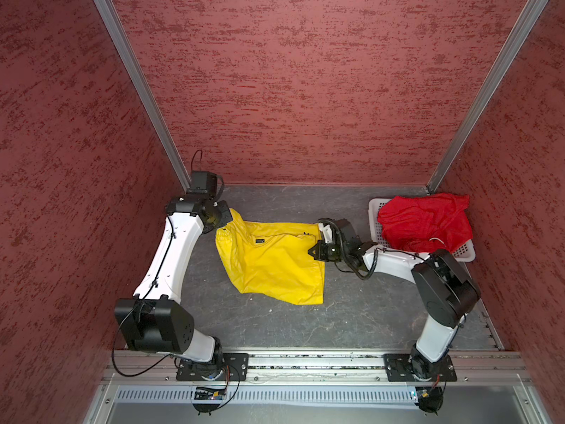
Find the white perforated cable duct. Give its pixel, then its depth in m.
(125, 396), 0.709 m
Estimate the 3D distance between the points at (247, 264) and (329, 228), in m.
0.375
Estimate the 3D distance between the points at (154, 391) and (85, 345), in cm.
22.1
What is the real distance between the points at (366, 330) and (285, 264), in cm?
35.7
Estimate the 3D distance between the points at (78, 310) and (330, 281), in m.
0.734
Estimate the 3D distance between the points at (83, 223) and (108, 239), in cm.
10.0
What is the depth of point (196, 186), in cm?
61.2
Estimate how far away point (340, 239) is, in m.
0.746
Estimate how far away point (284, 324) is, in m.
0.837
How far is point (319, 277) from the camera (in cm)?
93.1
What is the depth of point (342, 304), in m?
0.881
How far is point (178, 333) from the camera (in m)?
0.426
